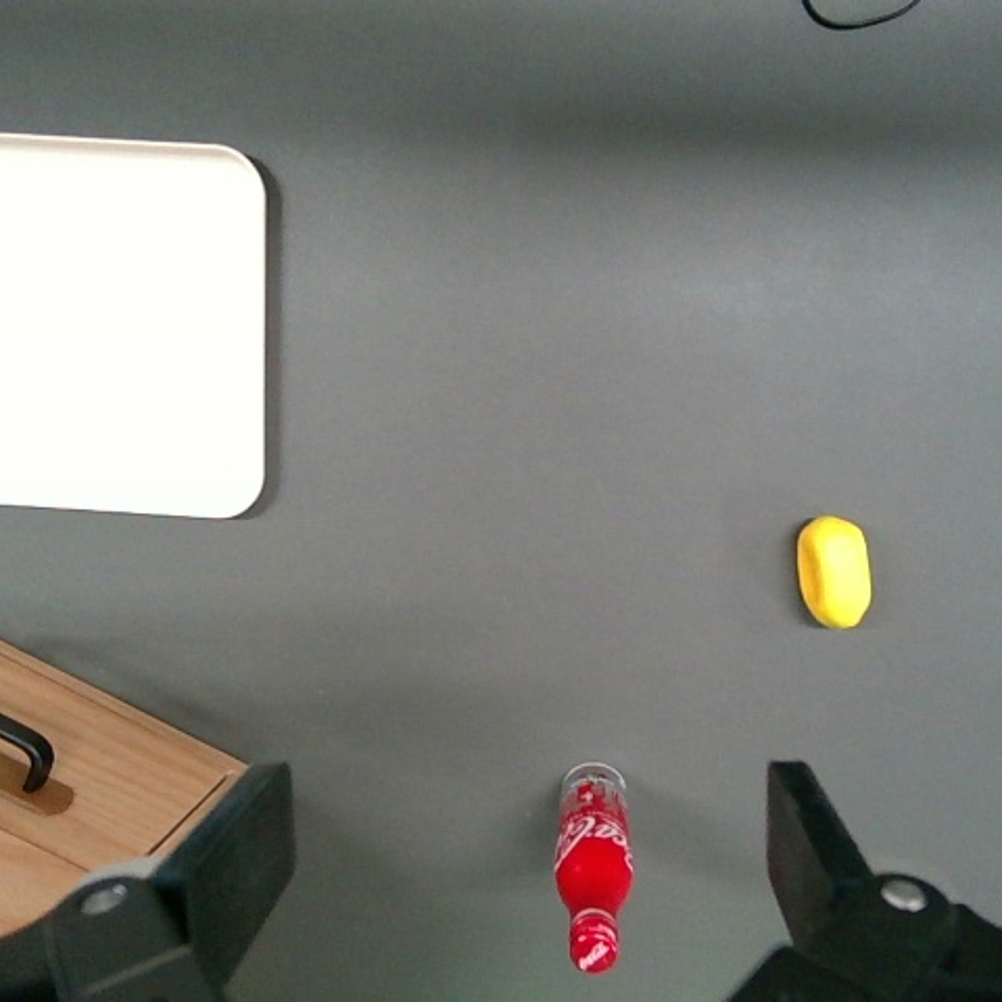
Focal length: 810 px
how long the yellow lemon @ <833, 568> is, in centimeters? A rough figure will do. 8 centimeters
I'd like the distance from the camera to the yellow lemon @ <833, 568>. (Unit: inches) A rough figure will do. 22 inches
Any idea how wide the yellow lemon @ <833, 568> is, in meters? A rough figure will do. 0.05 meters
